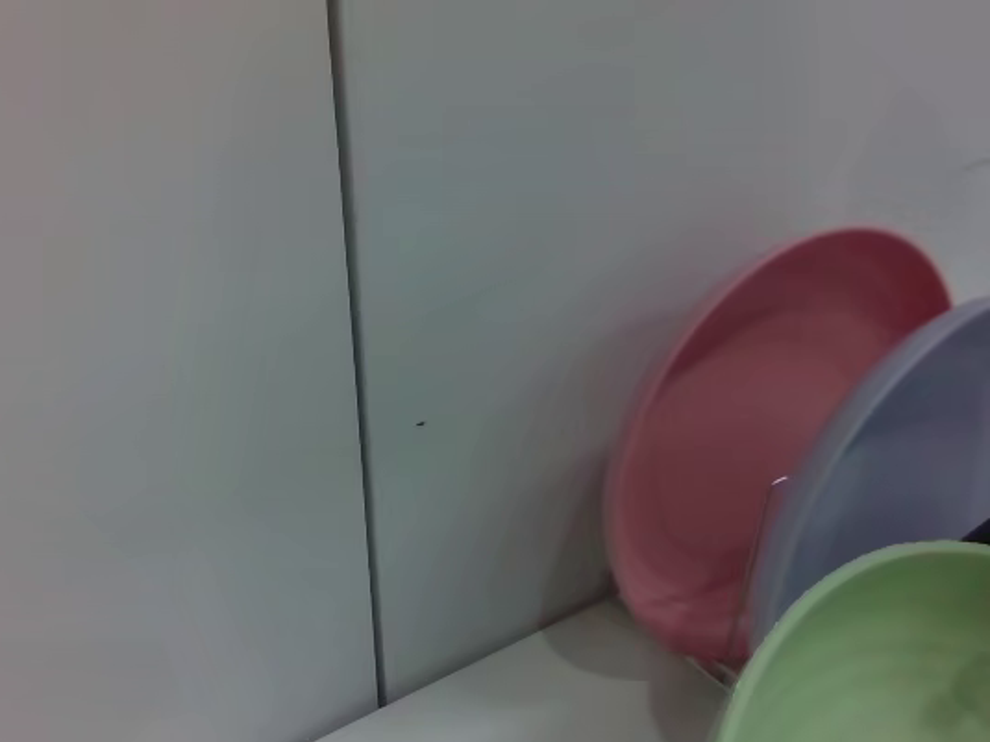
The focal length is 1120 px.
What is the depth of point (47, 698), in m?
0.401
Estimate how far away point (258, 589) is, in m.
0.433
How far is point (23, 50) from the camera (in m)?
0.304
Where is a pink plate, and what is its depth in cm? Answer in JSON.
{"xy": [750, 426], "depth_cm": 49.6}
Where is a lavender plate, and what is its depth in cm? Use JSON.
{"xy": [898, 465], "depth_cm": 43.6}
